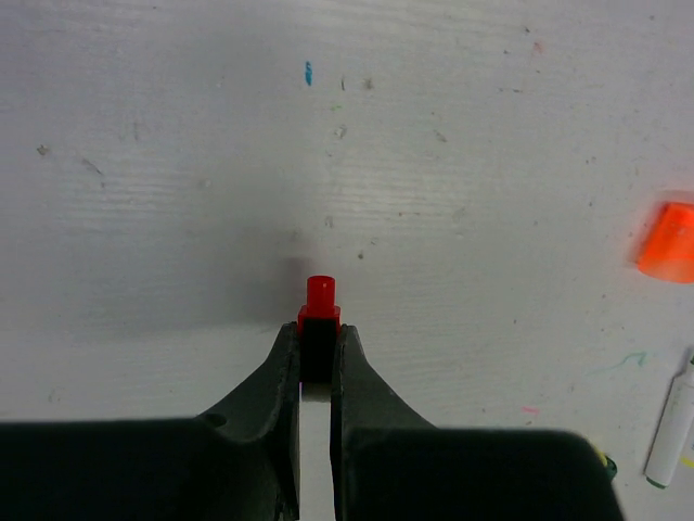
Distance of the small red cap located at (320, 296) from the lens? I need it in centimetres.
13 centimetres

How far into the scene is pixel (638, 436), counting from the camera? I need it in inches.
10 inches

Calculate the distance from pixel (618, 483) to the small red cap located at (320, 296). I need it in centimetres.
27 centimetres

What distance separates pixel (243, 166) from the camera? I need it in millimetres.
132 millimetres

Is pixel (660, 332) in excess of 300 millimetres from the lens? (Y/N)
N

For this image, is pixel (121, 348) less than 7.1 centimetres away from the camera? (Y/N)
N

